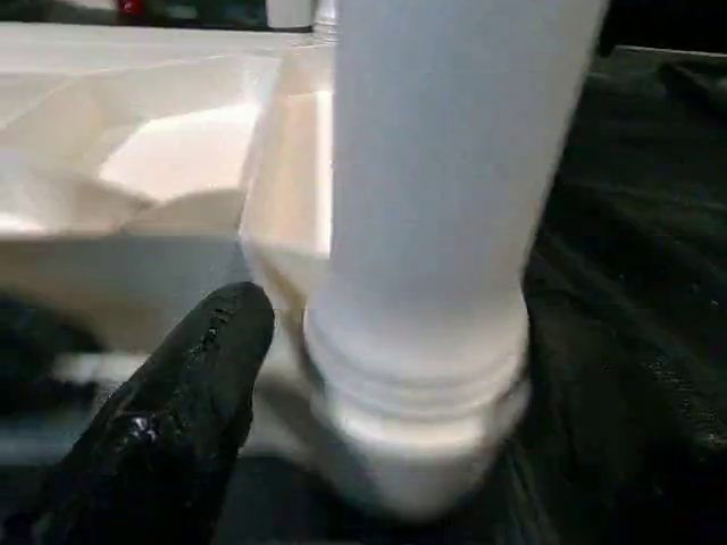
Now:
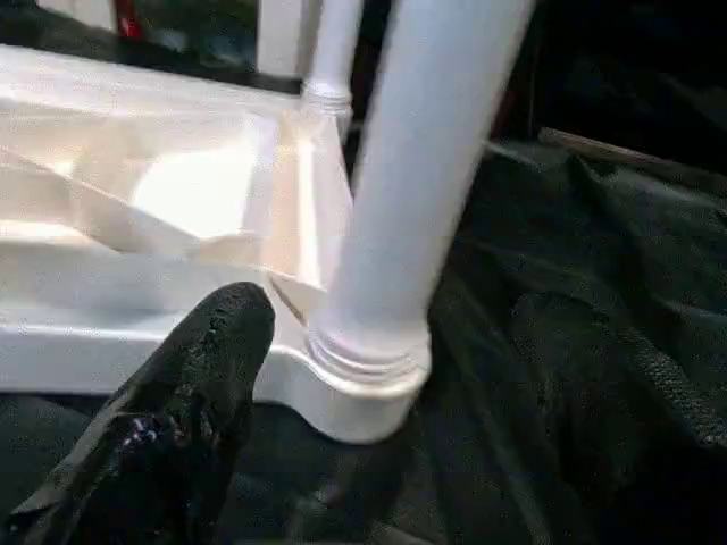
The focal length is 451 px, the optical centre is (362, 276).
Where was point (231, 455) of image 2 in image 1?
on the gripper
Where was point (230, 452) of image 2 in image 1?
on the gripper
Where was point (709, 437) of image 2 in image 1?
on the gripper
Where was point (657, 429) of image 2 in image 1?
on the gripper
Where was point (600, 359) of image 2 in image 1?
on the gripper
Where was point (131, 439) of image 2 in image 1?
on the gripper
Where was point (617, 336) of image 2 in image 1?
on the gripper
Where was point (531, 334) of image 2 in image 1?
on the gripper
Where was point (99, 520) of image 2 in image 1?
on the gripper
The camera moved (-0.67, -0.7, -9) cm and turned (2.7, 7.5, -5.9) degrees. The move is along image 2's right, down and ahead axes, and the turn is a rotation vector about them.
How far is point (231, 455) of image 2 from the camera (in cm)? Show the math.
In image 1: it moves with the camera, so can't triangulate
Depth ~ 7.2 cm
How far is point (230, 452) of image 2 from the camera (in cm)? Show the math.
In image 1: it moves with the camera, so can't triangulate
Depth ~ 7.1 cm
